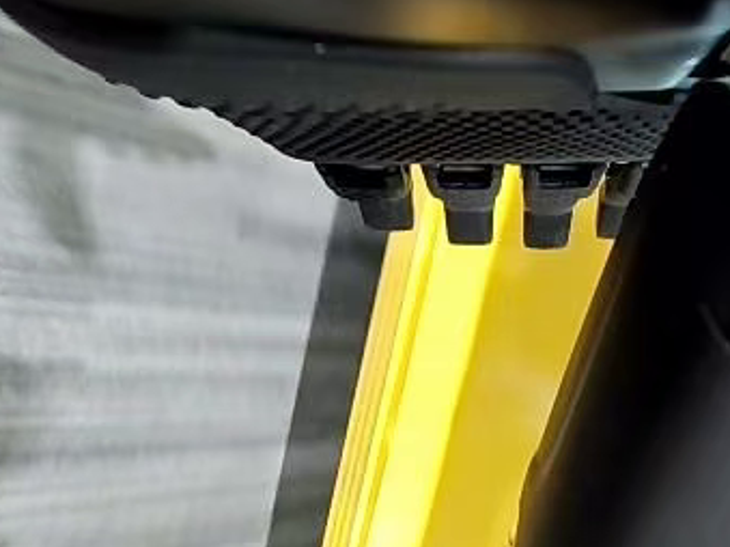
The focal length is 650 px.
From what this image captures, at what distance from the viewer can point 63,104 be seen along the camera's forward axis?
0.62 m

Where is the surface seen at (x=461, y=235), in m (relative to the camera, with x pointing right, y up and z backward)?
(0.026, 0.010, -0.172)

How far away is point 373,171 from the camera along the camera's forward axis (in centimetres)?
14.3

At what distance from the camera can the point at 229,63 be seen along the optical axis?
0.06 metres

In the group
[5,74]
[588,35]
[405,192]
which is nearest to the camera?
[588,35]

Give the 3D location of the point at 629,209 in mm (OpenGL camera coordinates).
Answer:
(25, 6, -58)

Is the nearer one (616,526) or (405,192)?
(616,526)

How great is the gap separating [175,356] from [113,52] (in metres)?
0.70

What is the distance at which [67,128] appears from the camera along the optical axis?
0.63 metres

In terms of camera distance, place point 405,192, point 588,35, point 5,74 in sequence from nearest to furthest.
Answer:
point 588,35, point 405,192, point 5,74

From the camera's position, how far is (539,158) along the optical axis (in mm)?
95

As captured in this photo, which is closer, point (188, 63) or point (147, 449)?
point (188, 63)

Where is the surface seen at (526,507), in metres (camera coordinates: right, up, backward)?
(0.017, -0.025, -0.068)

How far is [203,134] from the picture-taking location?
685 mm

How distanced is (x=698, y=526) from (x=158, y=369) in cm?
71.6

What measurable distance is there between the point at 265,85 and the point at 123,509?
76.3cm

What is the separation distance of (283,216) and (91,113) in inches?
7.81

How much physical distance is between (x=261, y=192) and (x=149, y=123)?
12.1cm

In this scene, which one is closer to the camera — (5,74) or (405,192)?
(405,192)

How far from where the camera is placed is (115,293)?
0.69 metres

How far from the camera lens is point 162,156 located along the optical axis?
67.4 cm

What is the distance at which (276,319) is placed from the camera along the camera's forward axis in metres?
0.78
